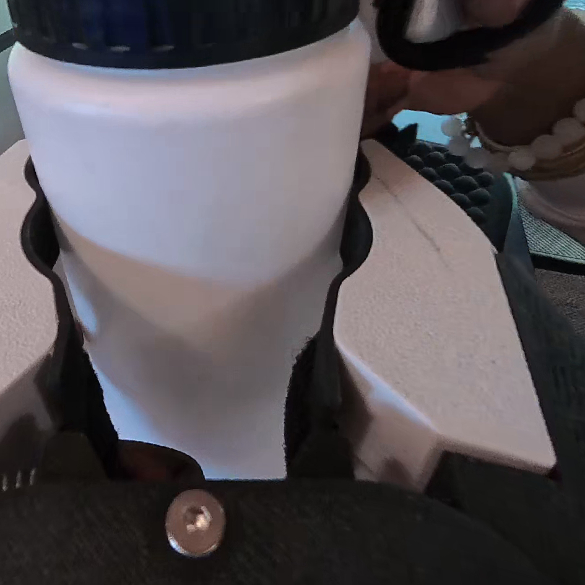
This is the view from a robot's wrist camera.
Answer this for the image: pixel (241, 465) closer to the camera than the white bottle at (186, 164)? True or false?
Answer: False.
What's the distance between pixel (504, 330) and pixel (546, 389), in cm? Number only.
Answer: 1.0
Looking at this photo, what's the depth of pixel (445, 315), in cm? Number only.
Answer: 8.4
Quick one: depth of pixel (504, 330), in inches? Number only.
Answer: 3.3
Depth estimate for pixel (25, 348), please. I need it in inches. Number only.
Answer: 2.7
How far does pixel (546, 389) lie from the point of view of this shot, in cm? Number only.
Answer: 7.7
